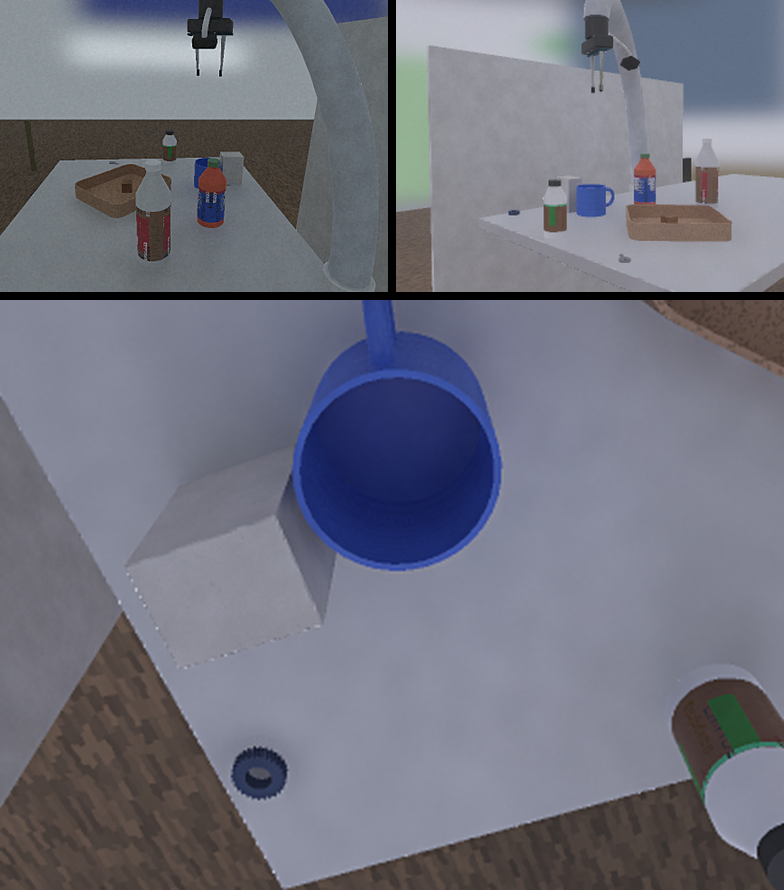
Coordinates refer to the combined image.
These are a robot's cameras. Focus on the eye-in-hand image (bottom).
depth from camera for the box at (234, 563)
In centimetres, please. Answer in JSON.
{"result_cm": 35.8}

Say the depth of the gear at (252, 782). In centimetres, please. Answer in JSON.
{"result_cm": 52.4}

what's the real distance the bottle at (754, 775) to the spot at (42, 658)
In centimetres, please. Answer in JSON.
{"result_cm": 79.4}

